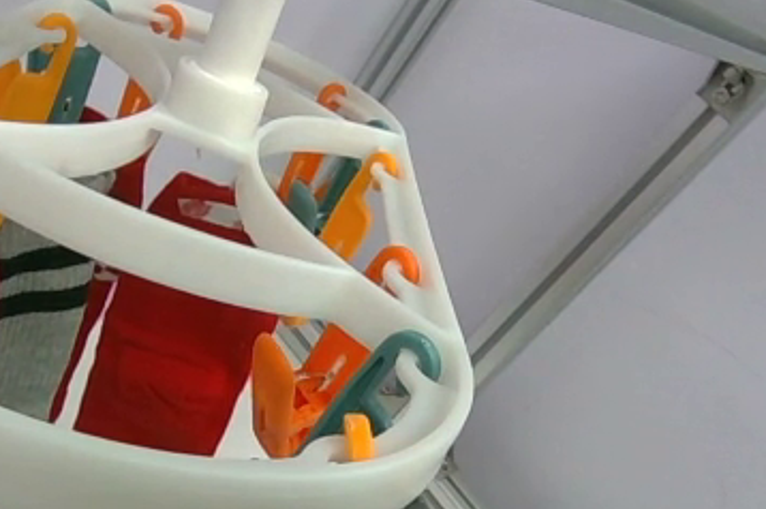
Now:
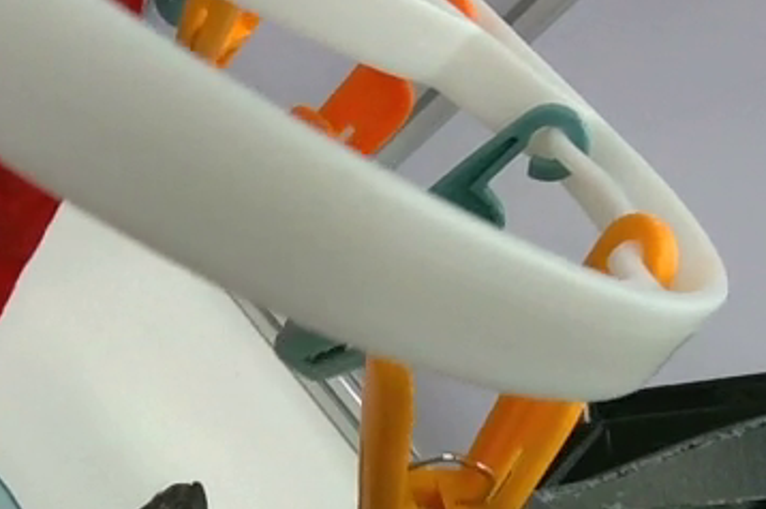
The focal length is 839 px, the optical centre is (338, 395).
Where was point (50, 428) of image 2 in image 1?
out of view
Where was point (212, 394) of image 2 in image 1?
out of view
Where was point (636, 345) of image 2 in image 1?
moved
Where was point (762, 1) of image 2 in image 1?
out of view
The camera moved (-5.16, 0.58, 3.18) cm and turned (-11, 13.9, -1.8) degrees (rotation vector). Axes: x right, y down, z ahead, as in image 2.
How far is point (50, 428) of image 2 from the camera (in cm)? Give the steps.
Match in image 1: out of view, so can't triangulate
Depth by eye ≈ 58.8 cm
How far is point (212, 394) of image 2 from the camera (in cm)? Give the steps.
Match in image 1: out of view, so can't triangulate
Depth by eye ≈ 72.8 cm
